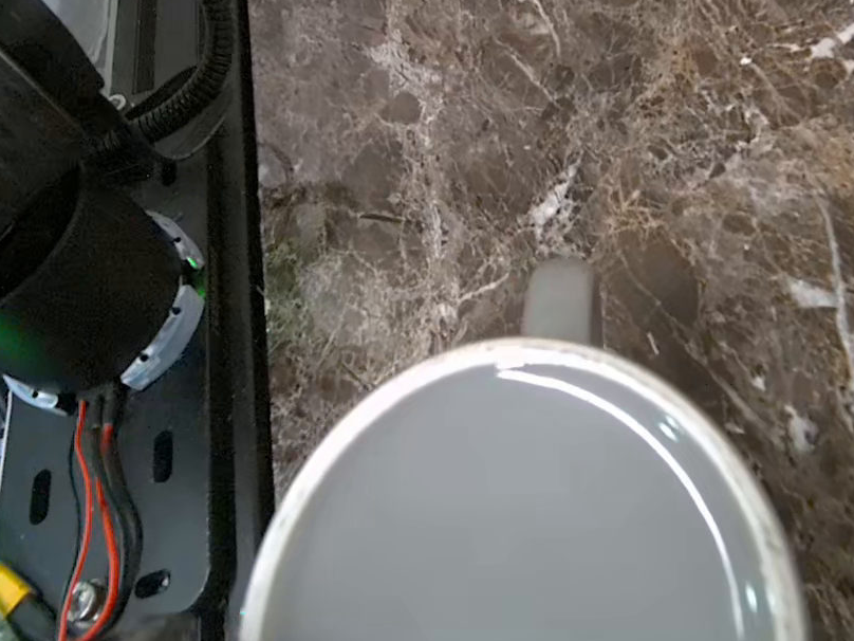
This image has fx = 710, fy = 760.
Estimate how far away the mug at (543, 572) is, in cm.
9.5
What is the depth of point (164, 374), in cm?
23.4
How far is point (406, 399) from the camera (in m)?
0.108
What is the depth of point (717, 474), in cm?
9.7
